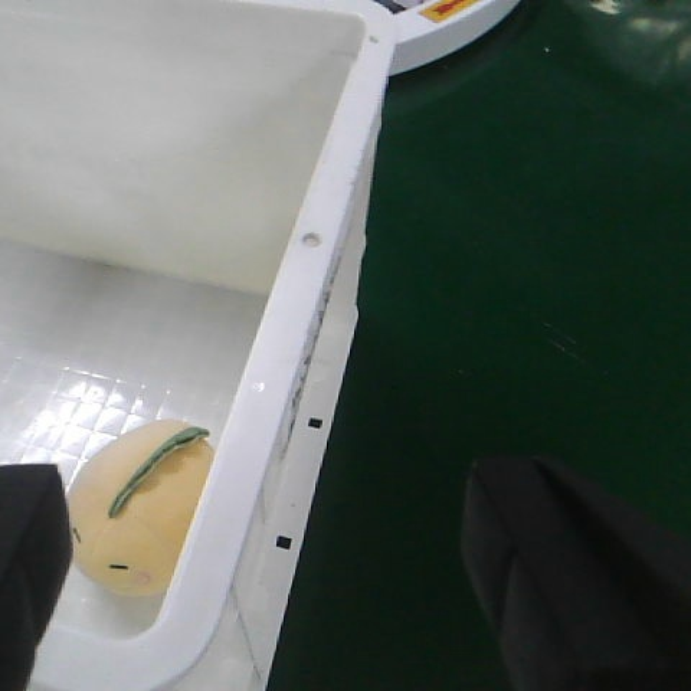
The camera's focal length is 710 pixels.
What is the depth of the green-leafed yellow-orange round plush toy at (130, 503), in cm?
33.5
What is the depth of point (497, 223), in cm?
47.7
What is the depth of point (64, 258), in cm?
48.6
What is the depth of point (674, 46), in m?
0.590
